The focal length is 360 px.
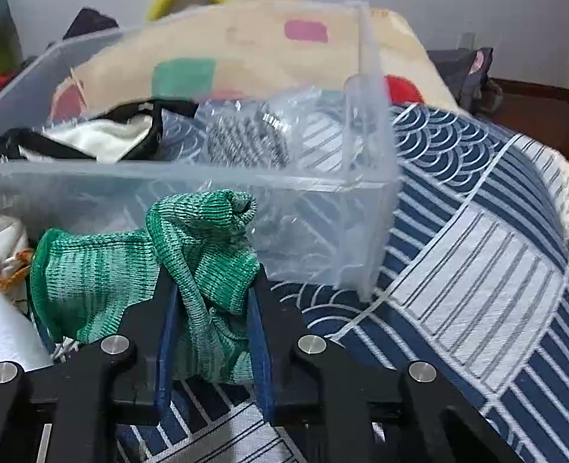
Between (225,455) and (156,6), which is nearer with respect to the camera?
(225,455)

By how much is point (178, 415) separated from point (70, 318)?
6.2 centimetres

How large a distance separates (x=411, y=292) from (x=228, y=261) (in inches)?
3.74

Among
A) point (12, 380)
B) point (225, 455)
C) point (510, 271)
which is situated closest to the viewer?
point (12, 380)

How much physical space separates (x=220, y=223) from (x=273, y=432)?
91 millimetres

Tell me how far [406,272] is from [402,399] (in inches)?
4.00

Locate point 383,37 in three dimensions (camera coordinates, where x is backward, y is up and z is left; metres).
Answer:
(-0.643, 0.376, -0.218)

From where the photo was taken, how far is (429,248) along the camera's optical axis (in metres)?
0.17

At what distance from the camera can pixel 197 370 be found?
0.375ft

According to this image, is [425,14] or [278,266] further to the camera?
[425,14]

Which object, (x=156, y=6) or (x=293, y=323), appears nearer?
(x=293, y=323)

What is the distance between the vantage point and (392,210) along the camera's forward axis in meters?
0.11

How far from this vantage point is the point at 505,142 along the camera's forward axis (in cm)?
20.9

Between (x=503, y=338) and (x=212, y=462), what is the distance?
0.13 metres

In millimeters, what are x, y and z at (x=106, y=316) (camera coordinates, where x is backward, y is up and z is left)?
(-123, -34, 65)

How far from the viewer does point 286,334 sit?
8.6 cm

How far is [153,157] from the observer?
22.8 cm

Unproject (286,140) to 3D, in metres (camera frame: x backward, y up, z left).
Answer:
(-0.189, 0.048, -0.002)

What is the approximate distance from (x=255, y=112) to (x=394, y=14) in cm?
74.5

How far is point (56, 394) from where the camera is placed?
0.06 m

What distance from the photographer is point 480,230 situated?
0.17 m

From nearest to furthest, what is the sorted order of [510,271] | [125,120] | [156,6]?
1. [510,271]
2. [125,120]
3. [156,6]

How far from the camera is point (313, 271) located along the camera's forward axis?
0.16 meters
